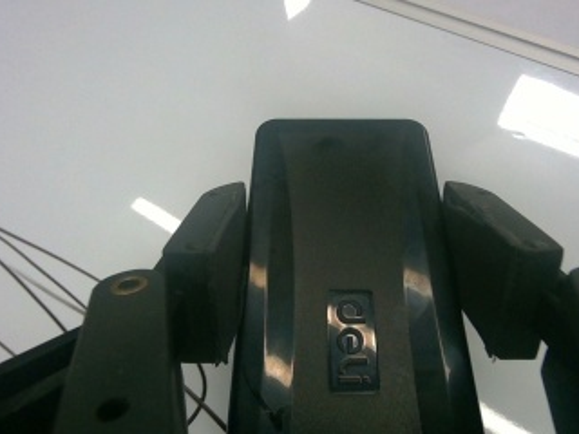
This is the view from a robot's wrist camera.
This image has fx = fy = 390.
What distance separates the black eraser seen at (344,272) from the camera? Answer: 82 mm
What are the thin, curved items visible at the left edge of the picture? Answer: They appear to be thin, dark cables or wires.
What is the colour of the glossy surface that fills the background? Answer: The glossy background surface is white to pale grey.
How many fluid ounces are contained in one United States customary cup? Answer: One United States customary cup contains eight fluid ounces.
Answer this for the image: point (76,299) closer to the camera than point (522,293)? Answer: No
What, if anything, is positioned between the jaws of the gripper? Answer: A dark, rounded rectangular object resembling a whiteboard eraser is positioned between the jaws.
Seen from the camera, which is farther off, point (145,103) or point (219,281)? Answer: Point (145,103)
